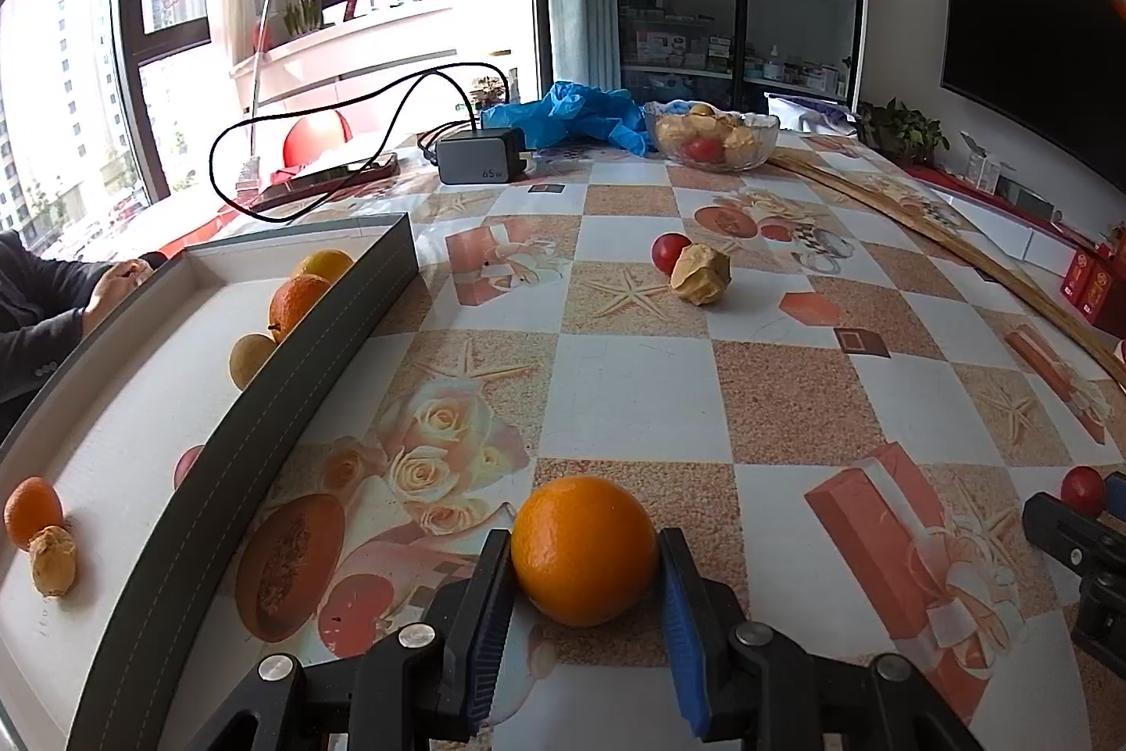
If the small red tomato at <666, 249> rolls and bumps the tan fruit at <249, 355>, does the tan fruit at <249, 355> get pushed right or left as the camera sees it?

left

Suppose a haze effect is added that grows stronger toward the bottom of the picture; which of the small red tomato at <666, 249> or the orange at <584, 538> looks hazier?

the orange

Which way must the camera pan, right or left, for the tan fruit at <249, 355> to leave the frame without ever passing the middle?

right

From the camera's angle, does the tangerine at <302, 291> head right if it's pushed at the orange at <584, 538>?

yes

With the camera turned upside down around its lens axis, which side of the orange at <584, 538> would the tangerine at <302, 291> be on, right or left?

right

